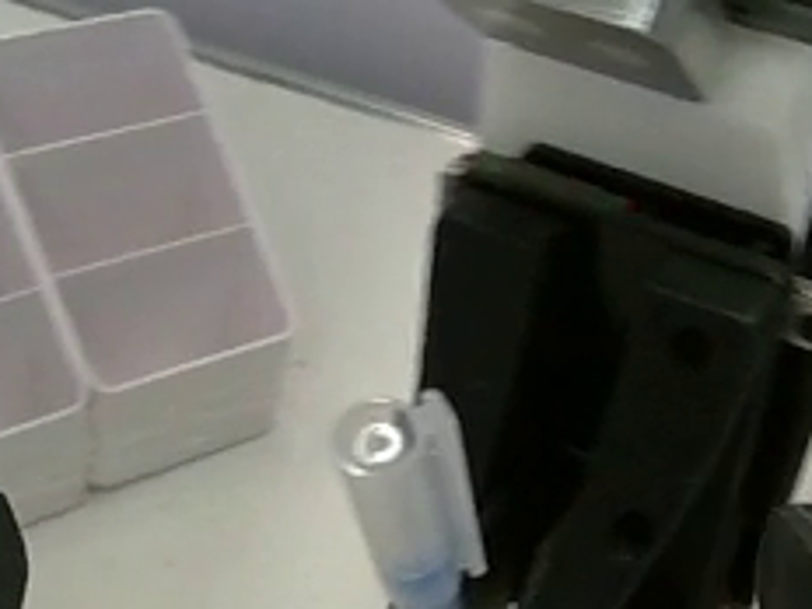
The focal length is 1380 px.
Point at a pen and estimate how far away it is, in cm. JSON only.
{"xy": [400, 453], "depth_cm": 16.5}
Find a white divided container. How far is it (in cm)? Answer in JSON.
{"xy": [19, 274], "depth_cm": 56.0}
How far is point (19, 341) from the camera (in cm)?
55.7
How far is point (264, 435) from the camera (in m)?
0.641
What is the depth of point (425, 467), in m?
0.169
